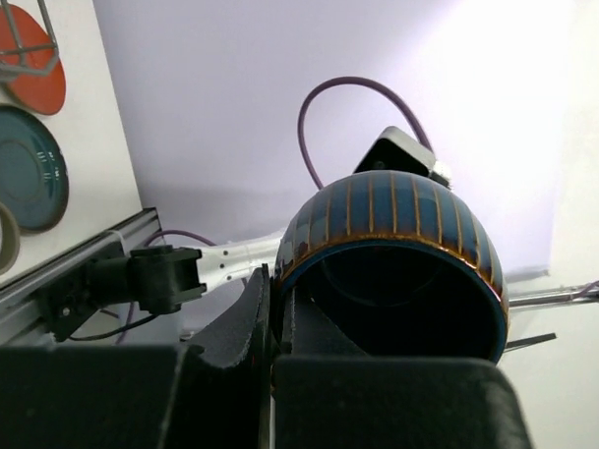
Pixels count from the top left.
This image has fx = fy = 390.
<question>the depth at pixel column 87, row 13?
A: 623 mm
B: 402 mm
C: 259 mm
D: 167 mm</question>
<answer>A</answer>
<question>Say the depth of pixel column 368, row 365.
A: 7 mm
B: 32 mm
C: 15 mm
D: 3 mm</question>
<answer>B</answer>
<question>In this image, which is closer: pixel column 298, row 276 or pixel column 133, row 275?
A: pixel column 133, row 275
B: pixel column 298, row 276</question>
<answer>B</answer>
